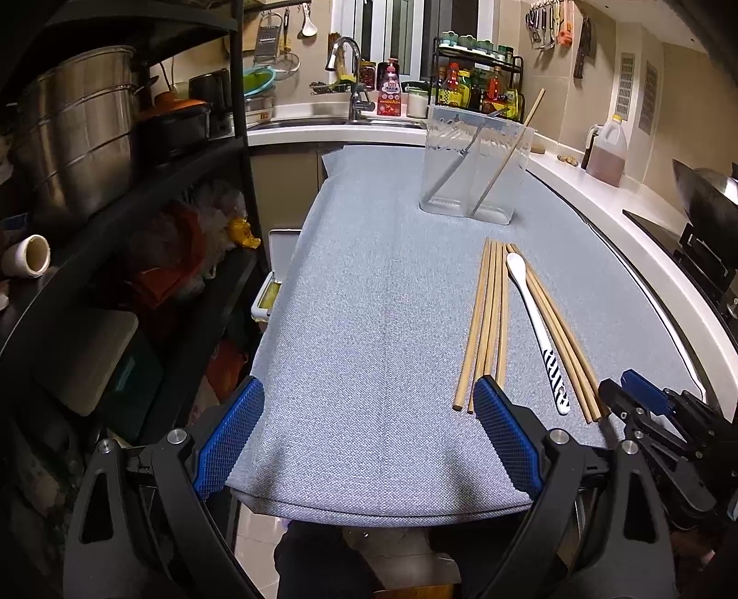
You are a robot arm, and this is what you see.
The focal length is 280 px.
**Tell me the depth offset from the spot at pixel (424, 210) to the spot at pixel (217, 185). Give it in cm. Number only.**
37.0

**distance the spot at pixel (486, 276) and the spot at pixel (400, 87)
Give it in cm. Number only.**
114.9

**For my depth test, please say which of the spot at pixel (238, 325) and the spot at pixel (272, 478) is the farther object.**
spot at pixel (238, 325)

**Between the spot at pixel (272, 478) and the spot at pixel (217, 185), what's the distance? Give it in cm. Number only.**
89.8

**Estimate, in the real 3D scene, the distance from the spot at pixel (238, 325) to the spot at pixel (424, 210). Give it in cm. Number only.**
68.0

